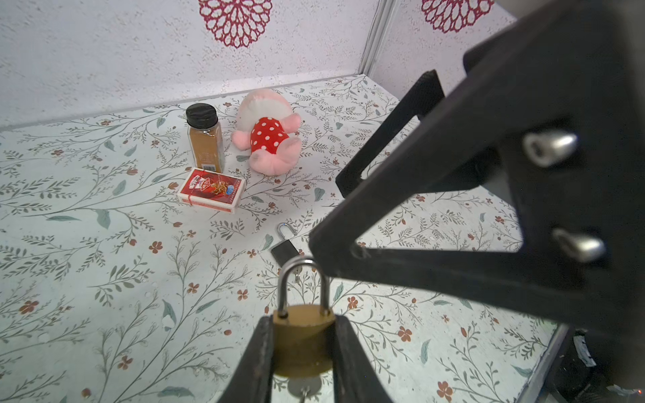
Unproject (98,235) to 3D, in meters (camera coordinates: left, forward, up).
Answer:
(0.278, 0.307, -0.045)

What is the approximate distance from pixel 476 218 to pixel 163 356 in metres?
0.543

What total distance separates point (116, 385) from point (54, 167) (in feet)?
1.108

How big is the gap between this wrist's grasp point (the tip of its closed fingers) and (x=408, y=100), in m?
0.124

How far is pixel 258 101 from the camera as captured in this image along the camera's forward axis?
41.9 centimetres

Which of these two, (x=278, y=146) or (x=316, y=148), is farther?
(x=316, y=148)

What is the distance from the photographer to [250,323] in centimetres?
27.3

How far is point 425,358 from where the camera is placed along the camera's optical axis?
0.916 ft

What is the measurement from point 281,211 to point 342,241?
309mm

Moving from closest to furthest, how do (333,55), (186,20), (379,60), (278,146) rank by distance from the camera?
1. (278,146)
2. (186,20)
3. (333,55)
4. (379,60)

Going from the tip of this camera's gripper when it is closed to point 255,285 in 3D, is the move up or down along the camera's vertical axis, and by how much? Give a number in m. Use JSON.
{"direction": "down", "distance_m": 0.056}

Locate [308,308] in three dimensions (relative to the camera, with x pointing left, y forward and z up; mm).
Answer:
(-2, 94, -42)

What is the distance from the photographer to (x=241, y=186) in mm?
372

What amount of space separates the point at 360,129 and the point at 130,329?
1.815 feet

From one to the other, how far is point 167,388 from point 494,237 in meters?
0.541

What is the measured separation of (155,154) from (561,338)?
0.695 m

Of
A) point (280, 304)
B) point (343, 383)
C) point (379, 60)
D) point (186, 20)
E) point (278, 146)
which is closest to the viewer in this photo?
point (343, 383)

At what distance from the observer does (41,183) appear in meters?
0.339

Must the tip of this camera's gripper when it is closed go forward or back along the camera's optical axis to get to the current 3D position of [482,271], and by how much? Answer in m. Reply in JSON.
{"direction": "back", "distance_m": 0.034}

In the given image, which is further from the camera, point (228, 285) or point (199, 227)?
point (199, 227)

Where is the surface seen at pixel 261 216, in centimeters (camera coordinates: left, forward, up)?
(6.9, 36.6, -2.5)

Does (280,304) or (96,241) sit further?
(96,241)

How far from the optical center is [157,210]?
343 mm

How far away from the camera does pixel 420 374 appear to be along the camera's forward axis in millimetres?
268

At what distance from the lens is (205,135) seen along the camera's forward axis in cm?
33.8

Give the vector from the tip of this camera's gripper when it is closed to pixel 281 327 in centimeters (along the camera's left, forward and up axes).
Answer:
(0.8, -0.9, 0.6)

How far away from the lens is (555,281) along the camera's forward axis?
0.053 meters
